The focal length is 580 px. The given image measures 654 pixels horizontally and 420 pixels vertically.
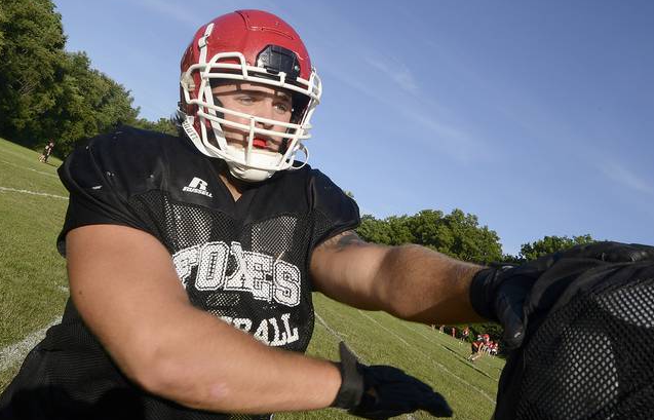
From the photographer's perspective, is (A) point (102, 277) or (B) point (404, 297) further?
(B) point (404, 297)

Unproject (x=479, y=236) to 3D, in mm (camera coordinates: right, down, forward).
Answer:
(18709, 3260, 70339)

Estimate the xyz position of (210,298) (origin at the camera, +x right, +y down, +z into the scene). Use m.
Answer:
(-0.43, 0.33, 2.22)

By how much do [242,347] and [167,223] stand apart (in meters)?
0.73

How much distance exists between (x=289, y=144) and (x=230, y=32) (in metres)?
0.57

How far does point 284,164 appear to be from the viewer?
101 inches

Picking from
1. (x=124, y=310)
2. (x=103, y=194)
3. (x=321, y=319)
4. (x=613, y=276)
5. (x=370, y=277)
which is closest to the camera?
(x=613, y=276)

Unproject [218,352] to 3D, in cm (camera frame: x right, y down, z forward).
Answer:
(-29, 39, 160)

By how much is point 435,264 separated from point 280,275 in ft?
2.16

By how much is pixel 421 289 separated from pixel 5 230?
35.1ft

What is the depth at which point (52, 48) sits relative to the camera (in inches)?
2129

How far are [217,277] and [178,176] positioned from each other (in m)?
0.43

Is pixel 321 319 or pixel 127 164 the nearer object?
pixel 127 164

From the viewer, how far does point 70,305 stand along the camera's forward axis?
2.32 m

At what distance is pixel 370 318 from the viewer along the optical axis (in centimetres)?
2256

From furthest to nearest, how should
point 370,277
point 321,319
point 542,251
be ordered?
point 542,251 > point 321,319 > point 370,277

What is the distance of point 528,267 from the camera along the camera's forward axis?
1.38 m

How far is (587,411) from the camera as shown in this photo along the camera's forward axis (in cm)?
98

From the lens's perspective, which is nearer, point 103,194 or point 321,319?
point 103,194

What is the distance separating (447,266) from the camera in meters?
2.04

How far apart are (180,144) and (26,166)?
27.0 metres

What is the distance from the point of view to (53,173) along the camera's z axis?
3071 centimetres

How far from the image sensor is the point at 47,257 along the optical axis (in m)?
10.2
